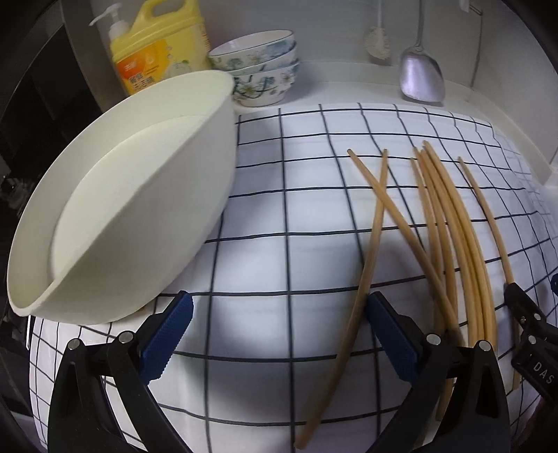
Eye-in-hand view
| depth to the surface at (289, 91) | 0.284 metres |
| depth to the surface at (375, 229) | 0.137 metres |
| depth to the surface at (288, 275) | 0.127 metres |
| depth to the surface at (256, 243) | 0.140 metres |
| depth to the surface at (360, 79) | 0.290 metres |
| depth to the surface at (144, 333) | 0.067 metres |
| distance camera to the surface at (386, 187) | 0.156 metres |
